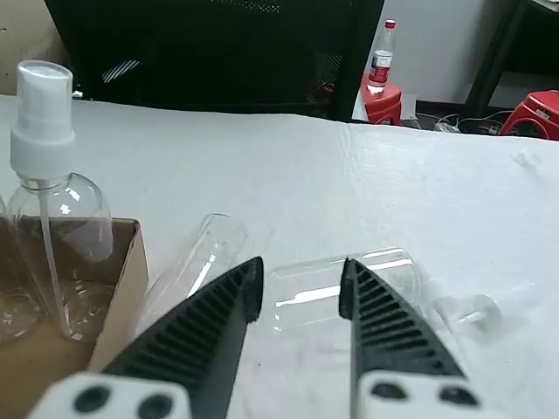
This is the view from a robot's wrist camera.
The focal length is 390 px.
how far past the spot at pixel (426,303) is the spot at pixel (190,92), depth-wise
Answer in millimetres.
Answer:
304 millimetres.
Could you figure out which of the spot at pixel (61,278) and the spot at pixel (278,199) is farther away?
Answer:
The spot at pixel (278,199).
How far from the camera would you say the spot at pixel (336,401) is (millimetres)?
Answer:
224 millimetres.
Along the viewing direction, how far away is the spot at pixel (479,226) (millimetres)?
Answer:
352 millimetres.
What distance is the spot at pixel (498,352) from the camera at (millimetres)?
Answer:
258 millimetres.
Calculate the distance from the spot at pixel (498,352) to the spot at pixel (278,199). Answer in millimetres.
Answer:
202 millimetres.
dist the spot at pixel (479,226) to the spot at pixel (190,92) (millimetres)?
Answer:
434 millimetres.
